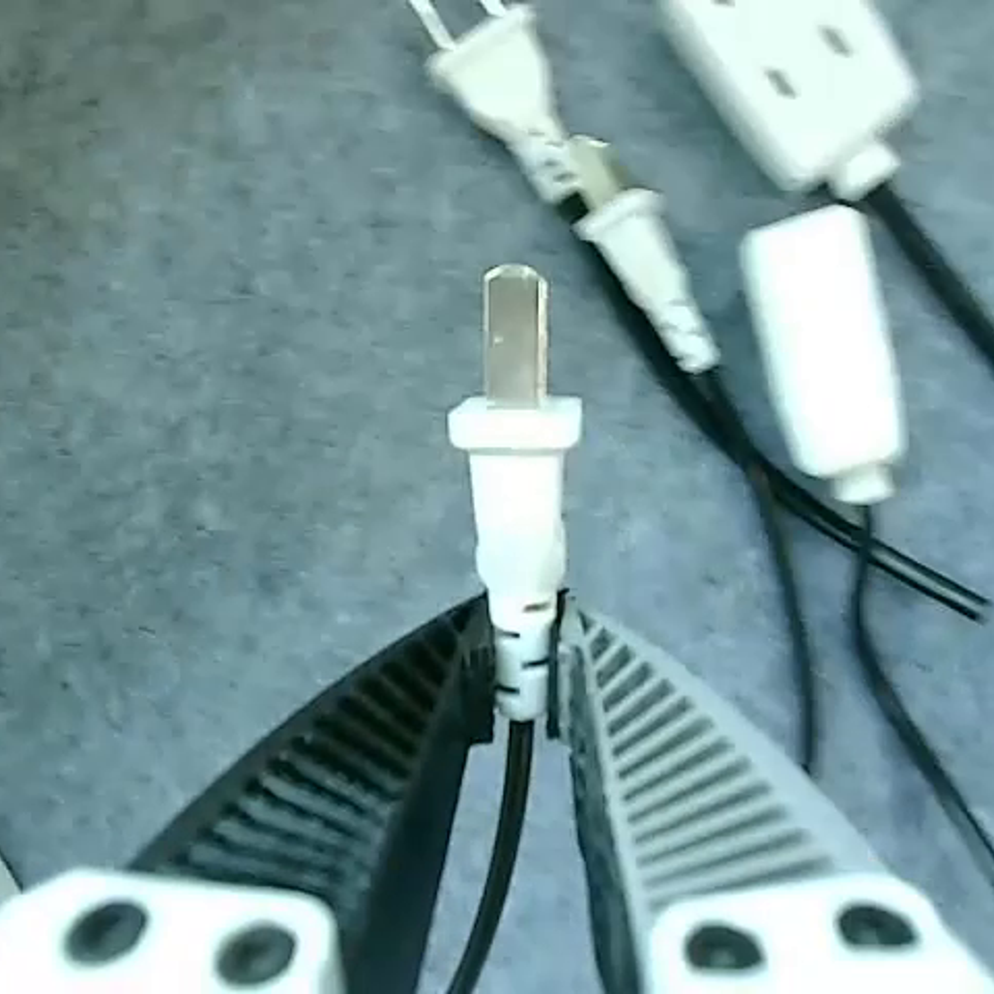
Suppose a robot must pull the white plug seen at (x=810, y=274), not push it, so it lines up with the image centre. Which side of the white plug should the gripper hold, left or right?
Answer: left
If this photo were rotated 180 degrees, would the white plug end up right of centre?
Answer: no
